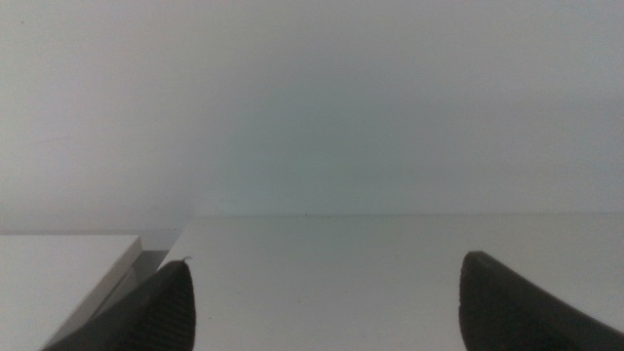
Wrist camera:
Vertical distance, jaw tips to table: 22 cm
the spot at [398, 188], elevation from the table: 4 cm
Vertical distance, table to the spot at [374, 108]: 16 cm
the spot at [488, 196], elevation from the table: 3 cm
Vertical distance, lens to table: 29 cm
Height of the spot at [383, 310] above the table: 0 cm
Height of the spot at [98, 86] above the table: 20 cm
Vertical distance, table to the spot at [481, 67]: 22 cm
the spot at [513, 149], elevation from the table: 10 cm
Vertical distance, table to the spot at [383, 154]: 10 cm
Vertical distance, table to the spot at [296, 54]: 24 cm
